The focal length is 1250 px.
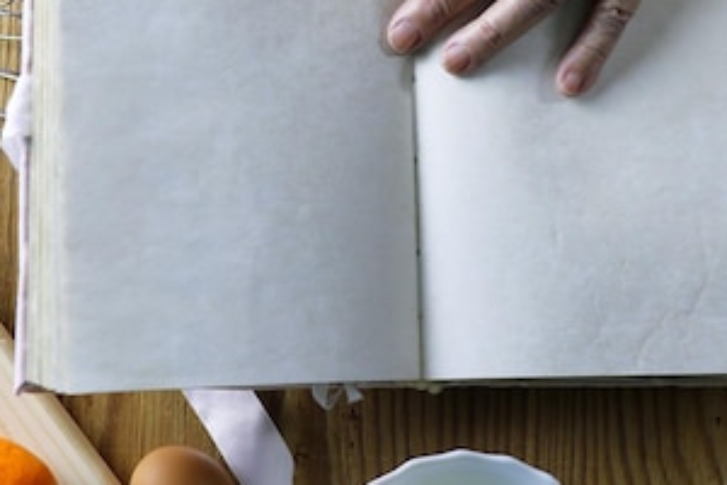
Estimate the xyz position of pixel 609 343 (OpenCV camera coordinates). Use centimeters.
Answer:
(15, 6, 74)

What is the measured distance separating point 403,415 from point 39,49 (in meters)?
0.32

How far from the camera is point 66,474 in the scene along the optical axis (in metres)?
0.81

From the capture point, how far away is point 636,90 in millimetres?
763

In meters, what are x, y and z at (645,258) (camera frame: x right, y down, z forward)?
(0.17, 0.01, 0.75)

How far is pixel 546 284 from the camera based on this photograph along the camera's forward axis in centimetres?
74

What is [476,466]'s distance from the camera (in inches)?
29.0

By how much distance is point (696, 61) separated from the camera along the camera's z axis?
0.77m

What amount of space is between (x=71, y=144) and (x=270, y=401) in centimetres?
22

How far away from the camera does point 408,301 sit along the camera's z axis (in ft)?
2.43

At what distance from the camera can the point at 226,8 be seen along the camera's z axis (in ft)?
2.40

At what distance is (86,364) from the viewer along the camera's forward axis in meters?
0.70

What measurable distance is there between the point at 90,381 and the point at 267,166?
154mm

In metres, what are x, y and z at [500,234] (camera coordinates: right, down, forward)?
(0.08, -0.01, 0.74)

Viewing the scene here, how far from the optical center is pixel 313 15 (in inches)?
29.2

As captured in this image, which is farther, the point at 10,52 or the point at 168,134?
the point at 10,52

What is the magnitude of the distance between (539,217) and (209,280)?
0.65ft

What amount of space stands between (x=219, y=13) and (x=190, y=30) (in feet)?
0.06

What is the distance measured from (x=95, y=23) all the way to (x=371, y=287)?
216 millimetres

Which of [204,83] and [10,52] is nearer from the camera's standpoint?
[204,83]
